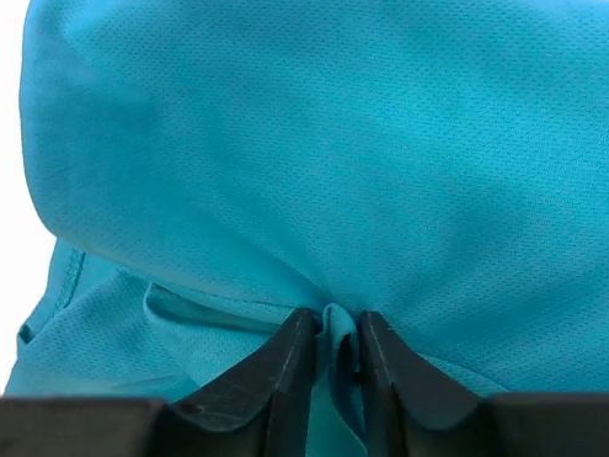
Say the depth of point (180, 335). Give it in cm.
15.3 cm

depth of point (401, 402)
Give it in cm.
7.4 cm

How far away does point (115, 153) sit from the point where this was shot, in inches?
5.9 in

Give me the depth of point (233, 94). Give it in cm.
14.2 cm

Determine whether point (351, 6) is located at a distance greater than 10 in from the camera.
no

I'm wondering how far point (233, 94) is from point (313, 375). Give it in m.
0.082 m

